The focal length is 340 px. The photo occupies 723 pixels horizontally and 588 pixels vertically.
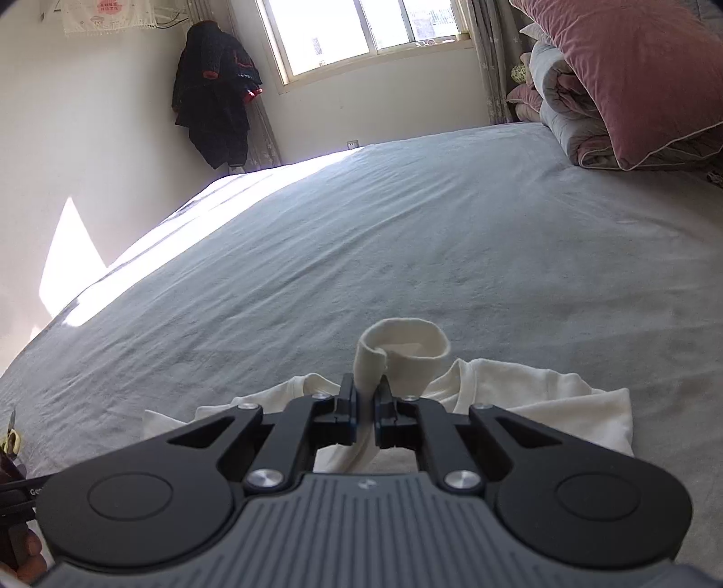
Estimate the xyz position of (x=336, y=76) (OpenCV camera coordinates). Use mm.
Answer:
(-199, -1570, 1980)

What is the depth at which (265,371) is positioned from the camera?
13.26 inches

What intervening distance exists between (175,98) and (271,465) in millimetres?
2636

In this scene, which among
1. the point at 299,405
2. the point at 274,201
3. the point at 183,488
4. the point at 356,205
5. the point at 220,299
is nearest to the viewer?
the point at 183,488

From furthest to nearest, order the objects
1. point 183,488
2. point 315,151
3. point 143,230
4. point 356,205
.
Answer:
point 315,151, point 143,230, point 356,205, point 183,488

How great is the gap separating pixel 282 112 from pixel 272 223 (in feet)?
6.475

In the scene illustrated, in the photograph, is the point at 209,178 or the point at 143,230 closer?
the point at 143,230

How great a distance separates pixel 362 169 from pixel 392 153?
16.2 centimetres

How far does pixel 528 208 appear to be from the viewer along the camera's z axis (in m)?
0.476

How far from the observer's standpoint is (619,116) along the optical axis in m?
0.398

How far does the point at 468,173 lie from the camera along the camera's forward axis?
68.7 cm

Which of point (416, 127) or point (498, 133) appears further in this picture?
point (416, 127)

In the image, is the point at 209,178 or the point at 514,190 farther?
the point at 209,178

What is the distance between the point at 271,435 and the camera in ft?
0.237

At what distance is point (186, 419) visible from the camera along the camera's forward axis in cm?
30.1

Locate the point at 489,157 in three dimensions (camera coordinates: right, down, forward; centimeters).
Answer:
(31.4, -35.8, 75.3)

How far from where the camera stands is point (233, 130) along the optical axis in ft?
6.385

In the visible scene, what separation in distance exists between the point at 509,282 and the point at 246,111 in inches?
97.24

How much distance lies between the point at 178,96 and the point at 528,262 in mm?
2471

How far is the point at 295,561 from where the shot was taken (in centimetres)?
3.7

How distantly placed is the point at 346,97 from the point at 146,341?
86.60 inches

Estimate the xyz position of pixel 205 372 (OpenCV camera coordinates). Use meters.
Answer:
(-0.188, 0.085, 0.359)

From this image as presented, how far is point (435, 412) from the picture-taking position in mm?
90
